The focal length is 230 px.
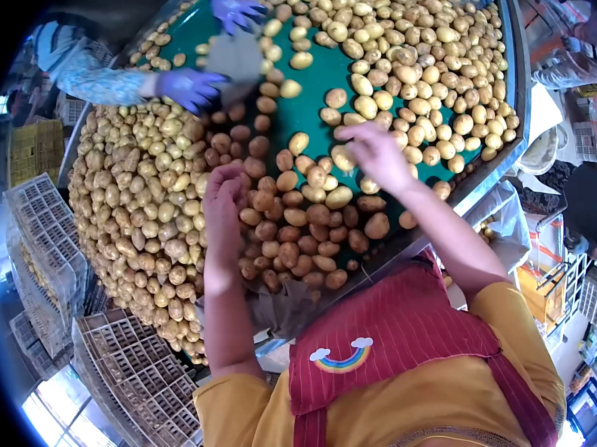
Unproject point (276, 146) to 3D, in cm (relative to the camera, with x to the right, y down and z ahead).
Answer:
(-4.8, -16.1, 46.2)

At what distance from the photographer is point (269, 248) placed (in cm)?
47.8

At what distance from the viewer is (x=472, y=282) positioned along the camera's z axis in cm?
26.0

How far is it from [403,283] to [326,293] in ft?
0.628

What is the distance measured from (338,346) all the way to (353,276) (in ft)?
0.876

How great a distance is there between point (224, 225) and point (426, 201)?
0.945ft

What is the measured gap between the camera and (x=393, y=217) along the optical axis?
43.6 centimetres

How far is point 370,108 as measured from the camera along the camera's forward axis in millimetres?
386

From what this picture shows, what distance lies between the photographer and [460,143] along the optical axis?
14.45 inches

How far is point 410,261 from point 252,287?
31.6 cm

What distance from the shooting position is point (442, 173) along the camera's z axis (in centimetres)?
41.0

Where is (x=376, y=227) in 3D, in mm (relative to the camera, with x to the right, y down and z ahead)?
(147, 8, 419)

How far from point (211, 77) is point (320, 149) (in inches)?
11.59

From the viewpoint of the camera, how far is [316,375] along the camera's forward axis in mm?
188

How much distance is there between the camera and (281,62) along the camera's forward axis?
1.395 feet

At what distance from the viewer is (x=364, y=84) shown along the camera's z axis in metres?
0.380

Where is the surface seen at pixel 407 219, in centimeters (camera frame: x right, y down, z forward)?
(21.5, -0.8, 41.9)

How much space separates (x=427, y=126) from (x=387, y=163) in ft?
0.610
